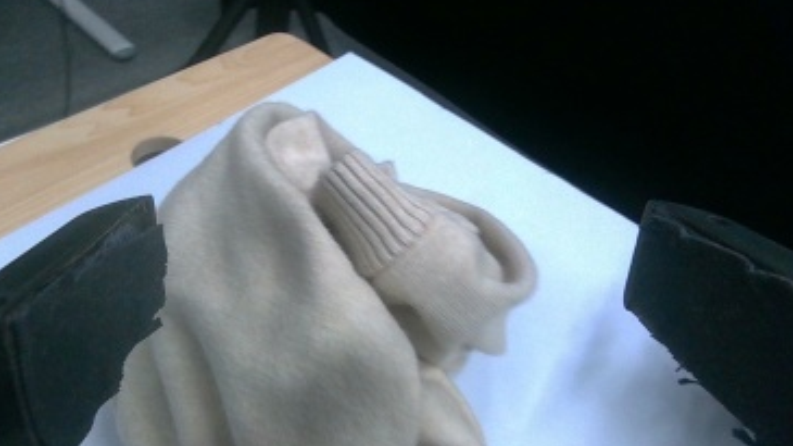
Q1. For a two-finger grasp, how wide is the ribbed cuff? (Unit: mm)
A1. 41

